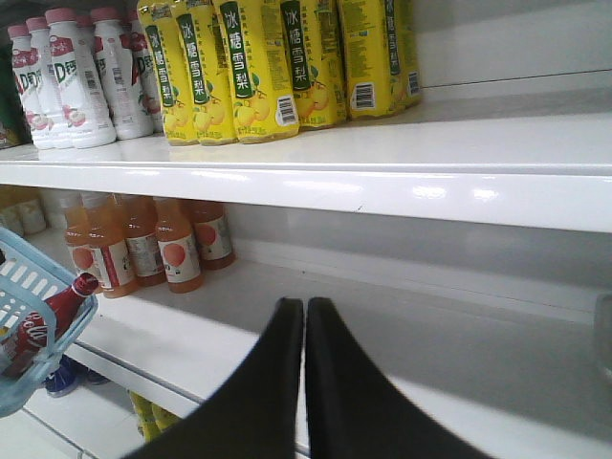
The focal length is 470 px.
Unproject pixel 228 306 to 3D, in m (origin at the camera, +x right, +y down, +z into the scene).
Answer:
(-0.130, 0.158, 0.812)

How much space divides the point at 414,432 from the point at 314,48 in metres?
0.494

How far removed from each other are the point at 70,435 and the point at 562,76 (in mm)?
962

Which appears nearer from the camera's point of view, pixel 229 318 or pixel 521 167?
pixel 521 167

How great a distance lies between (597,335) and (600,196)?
0.921 ft

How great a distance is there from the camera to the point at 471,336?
0.626m

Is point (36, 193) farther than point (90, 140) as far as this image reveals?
Yes

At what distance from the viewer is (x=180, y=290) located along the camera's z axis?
2.896 feet

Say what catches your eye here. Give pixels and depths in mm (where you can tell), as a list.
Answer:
- light blue basket (26,283)
- coke (42,321): 543 mm

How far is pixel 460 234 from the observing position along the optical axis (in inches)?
26.49

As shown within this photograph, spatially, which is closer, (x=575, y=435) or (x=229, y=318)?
(x=575, y=435)

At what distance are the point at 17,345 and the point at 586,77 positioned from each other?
0.691m

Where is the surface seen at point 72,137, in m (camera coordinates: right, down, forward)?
(-0.351, -0.118, 0.721)

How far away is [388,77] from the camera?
21.38 inches

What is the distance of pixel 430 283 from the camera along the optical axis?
2.388 ft

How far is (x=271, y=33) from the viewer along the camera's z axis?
47.7 cm

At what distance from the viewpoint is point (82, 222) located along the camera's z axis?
87.8 centimetres

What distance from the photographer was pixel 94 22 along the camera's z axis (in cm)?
71.8
